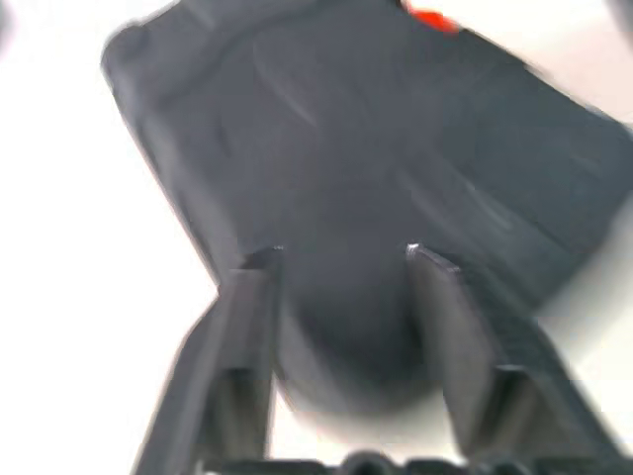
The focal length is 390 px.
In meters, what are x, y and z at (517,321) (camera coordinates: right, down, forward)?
(0.035, 0.014, 0.068)

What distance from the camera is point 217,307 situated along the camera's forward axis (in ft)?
0.24

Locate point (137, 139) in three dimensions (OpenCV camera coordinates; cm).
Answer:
(-9.7, -5.4, 20.9)

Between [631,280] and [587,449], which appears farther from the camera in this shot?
[631,280]

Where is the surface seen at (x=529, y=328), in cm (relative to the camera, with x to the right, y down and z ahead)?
(3.7, 1.6, 6.7)

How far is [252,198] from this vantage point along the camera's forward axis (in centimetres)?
14.6

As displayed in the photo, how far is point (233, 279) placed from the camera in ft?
0.26

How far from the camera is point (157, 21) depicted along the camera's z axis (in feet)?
0.77

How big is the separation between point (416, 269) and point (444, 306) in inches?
0.55

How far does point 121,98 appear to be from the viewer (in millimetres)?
223

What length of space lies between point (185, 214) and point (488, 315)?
0.14m

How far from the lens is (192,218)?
17.0 centimetres

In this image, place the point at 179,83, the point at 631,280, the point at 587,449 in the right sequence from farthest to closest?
the point at 179,83 → the point at 631,280 → the point at 587,449

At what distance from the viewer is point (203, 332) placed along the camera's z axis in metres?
0.07

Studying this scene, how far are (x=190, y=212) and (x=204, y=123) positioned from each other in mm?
42

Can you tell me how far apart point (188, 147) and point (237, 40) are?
0.07 meters

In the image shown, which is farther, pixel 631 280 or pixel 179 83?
pixel 179 83

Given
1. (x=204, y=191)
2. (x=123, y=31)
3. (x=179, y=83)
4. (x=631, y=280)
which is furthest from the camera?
(x=123, y=31)

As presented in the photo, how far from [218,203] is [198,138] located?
40 millimetres

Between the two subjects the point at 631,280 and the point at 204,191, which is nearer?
the point at 631,280

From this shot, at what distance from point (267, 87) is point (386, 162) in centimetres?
7.5

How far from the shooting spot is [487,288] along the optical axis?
74 mm

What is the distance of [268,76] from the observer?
0.595ft
